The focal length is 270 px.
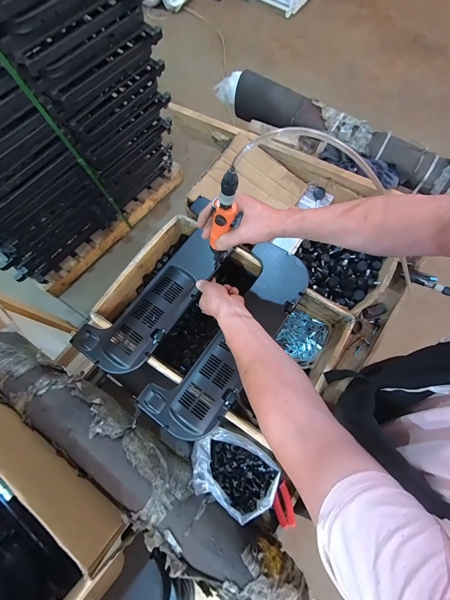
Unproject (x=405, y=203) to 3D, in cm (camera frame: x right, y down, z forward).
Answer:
(27.1, -14.5, 40.0)

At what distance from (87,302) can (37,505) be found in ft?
4.229

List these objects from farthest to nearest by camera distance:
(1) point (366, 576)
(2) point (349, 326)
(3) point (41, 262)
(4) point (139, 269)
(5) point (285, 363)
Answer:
1. (3) point (41, 262)
2. (4) point (139, 269)
3. (2) point (349, 326)
4. (5) point (285, 363)
5. (1) point (366, 576)

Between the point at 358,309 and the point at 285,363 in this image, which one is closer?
the point at 285,363

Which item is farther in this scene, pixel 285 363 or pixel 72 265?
pixel 72 265

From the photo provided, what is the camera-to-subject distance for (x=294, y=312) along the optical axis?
0.747m

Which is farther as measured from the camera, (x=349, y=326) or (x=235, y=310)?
(x=349, y=326)

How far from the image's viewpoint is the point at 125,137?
1417 millimetres

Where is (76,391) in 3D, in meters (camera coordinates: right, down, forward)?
(-0.310, 0.190, 0.558)

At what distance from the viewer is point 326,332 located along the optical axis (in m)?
0.698

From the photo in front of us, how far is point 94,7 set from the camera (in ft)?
3.120

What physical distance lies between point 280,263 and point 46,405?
59.0 centimetres

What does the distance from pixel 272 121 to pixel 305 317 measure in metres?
0.645

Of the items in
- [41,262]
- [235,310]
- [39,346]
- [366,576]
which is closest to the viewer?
[366,576]

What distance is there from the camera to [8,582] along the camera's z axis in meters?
0.544

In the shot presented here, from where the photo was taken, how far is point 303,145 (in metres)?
0.822

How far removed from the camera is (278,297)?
61.4 cm

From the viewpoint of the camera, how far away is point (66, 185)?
1.231m

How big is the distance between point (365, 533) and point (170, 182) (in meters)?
1.813

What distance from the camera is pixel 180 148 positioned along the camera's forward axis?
175.1cm

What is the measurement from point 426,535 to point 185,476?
439mm

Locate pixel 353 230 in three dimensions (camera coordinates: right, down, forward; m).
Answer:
(0.206, -0.112, 0.428)

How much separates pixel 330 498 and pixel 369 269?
2.055ft
